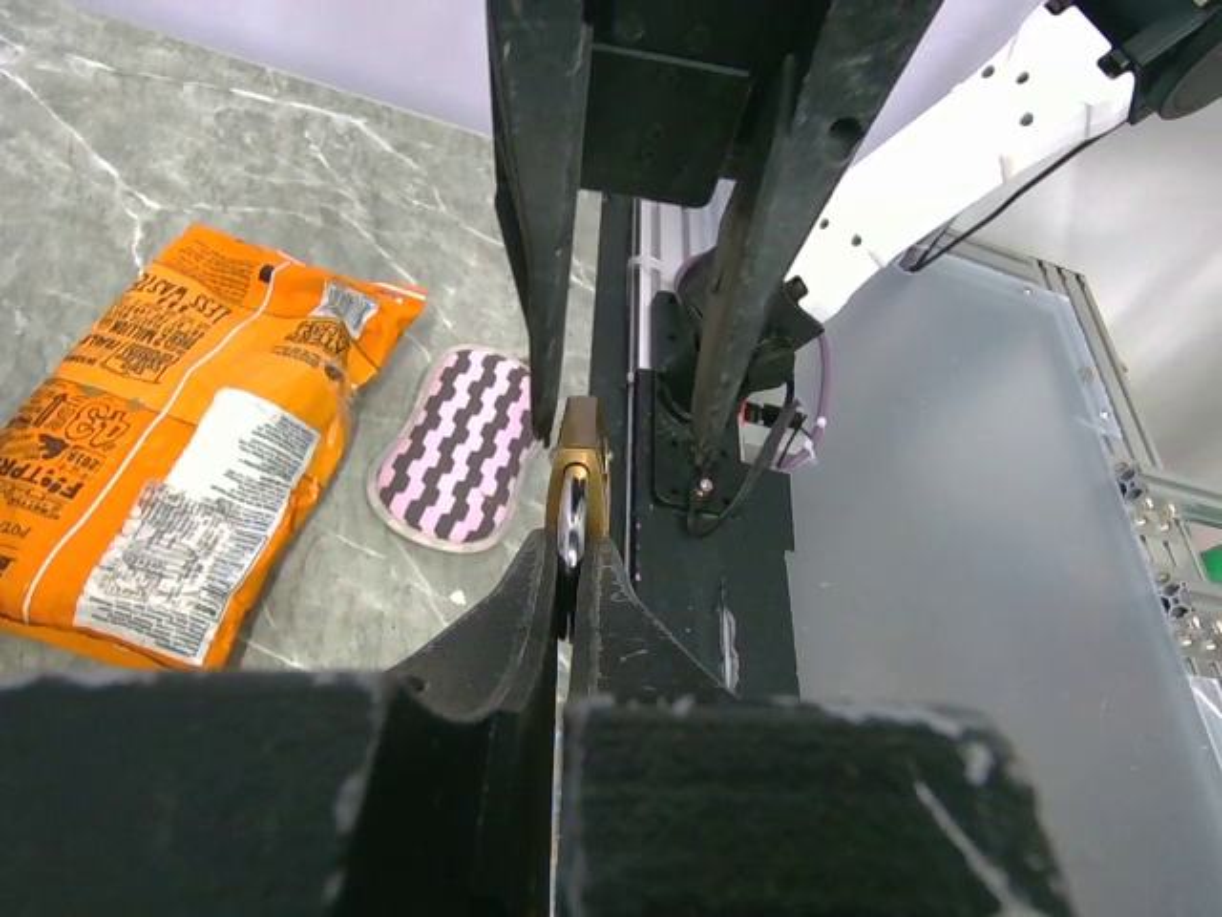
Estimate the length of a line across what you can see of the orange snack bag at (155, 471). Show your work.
Real size ~ 26.0 cm
Edges: (57, 642), (281, 255)
Apparent size = sqrt((281 - 57)**2 + (642 - 255)**2) = 447 px
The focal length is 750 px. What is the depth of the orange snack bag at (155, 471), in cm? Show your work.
Distance from the camera = focal length * real size / apparent size = 750 * 26.0 / 447 = 43.6 cm
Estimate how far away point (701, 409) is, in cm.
18.3
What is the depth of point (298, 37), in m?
0.631
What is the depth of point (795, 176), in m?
0.153
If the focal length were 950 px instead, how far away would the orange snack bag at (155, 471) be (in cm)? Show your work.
Distance from the camera = focal length * real size / apparent size = 950 * 26.0 / 447 = 55.3 cm
